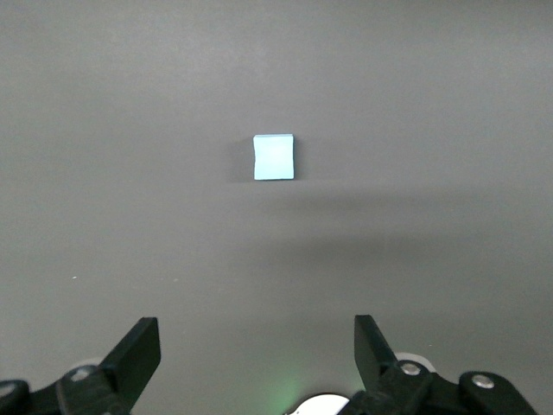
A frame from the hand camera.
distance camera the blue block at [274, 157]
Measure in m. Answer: About 0.486 meters from the camera.
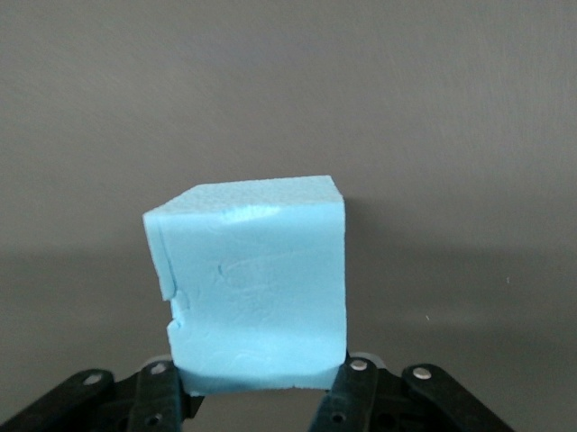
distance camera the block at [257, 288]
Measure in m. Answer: About 0.098 meters from the camera.
